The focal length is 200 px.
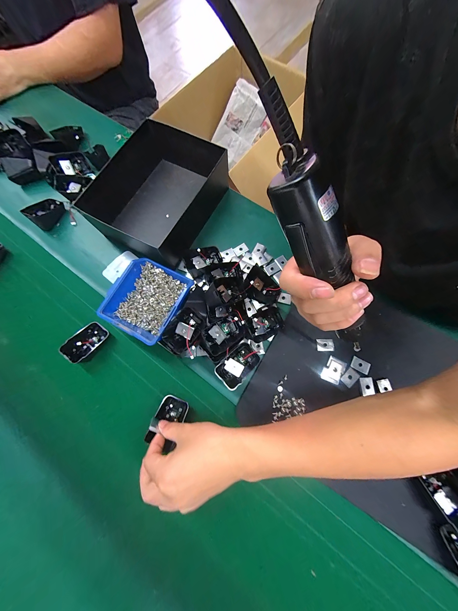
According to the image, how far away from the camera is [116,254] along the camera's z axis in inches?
16.22

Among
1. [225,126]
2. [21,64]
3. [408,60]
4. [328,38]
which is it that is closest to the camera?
[408,60]

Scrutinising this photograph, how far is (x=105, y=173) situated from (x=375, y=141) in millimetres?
414

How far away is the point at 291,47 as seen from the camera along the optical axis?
178.2 cm

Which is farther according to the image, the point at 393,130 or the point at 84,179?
the point at 84,179

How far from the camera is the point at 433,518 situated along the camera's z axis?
268mm

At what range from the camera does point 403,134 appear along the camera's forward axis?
177 mm

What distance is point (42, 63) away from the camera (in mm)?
516

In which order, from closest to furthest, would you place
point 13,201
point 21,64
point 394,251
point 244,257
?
1. point 394,251
2. point 244,257
3. point 13,201
4. point 21,64

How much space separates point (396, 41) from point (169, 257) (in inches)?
14.09

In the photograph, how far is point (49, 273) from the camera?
0.416 metres

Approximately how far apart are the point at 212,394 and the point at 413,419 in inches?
10.35

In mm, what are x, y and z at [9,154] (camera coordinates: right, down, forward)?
(-483, -333, 446)

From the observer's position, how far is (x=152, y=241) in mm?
407

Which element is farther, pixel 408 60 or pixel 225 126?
pixel 225 126

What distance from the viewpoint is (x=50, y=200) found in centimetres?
43.1

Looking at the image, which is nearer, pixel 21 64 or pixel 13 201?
pixel 13 201

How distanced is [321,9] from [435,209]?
0.664 feet

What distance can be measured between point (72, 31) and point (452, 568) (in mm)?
1228

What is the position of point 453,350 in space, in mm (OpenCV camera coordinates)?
(376, 76, 339)

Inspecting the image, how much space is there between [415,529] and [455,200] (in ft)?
1.354

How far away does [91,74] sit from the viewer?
585mm

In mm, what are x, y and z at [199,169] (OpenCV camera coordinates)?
(-70, -324, 483)
